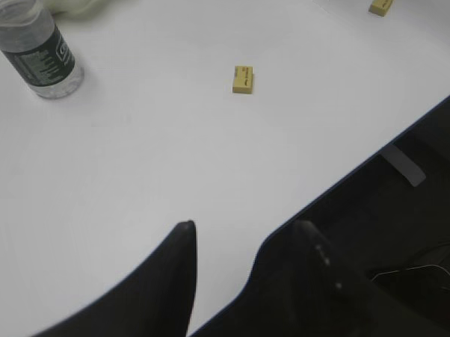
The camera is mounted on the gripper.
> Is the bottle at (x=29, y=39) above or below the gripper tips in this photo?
Above.
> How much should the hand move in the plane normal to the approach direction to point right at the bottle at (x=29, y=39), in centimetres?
19.8 centimetres left, 4.5 centimetres up.
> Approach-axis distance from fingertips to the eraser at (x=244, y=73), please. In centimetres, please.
32.4 centimetres.
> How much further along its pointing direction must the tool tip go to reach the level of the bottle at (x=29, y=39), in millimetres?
263 millimetres.
